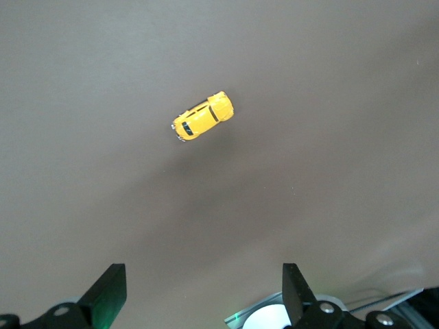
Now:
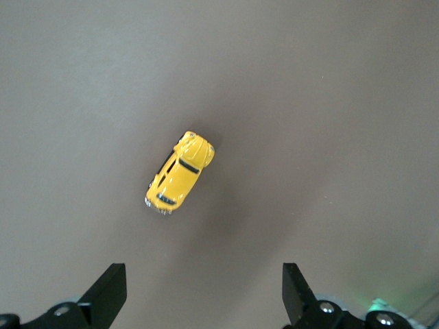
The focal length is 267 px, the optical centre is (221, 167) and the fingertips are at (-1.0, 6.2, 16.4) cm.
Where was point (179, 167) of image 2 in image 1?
[207, 111]
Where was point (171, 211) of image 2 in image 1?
[184, 141]
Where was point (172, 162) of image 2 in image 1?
[203, 106]
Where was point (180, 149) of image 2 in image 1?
[212, 100]
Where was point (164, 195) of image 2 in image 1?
[187, 126]
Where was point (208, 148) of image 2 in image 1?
[230, 109]
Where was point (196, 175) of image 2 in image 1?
[215, 122]
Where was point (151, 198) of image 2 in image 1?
[176, 124]
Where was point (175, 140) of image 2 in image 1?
[210, 93]
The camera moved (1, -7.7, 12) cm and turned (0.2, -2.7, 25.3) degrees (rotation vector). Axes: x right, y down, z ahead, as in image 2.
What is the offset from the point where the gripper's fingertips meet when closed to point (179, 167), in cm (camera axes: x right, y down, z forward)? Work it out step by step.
Match in image 1: (207, 111)
Lens distortion: small
Corrected for the turn = (207, 111) rotated by (-0.2, 2.7, -25.3) degrees = (197, 121)
Disparity in y = 121 - 167 = -46 px
Pixels from centre = 121 - 167 = -46 px
Depth = (focal length × move down - pixels from centre × move ahead) / disparity = (267 × (-7.7) - (-46) × 12) / (-46) = (-2055.9 - (-552)) / (-46) = -1503.9 / (-46) = 32.7 cm
Right of the camera = (x - centre x) × depth / focal length = (179 - 221) × 32.7 / 267 = -5.1 cm
Down from the camera = (y - centre y) × depth / focal length = (167 - 167) × 32.7 / 267 = 0.0 cm
From the fingertips = (right, down, depth) - fingertips = (-5.1, 0.0, 32.7) - (-1.0, 6.2, 16.4) = (-4.1, -6.2, 16.3) cm
Is that point where the fingertips would close? no
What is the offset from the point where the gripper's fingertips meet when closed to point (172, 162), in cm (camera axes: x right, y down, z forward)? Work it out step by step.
Match in image 1: (203, 106)
Lens distortion: small
Corrected for the turn = (203, 106) rotated by (-0.2, 2.7, -25.3) degrees = (191, 118)
Disparity in y = 118 - 162 = -44 px
Pixels from centre = 118 - 167 = -49 px
Depth = (focal length × move down - pixels from centre × move ahead) / disparity = (267 × (-7.7) - (-49) × 12) / (-44) = (-2055.9 - (-588)) / (-44) = -1467.9 / (-44) = 33.4 cm
Right of the camera = (x - centre x) × depth / focal length = (172 - 221) × 33.4 / 267 = -6.1 cm
Down from the camera = (y - centre y) × depth / focal length = (162 - 167) × 33.4 / 267 = -0.6 cm
From the fingertips = (right, down, depth) - fingertips = (-6.1, -0.6, 33.4) - (-1.0, 6.2, 16.4) = (-5.1, -6.8, 17.0) cm
Is that point where the fingertips would close? no
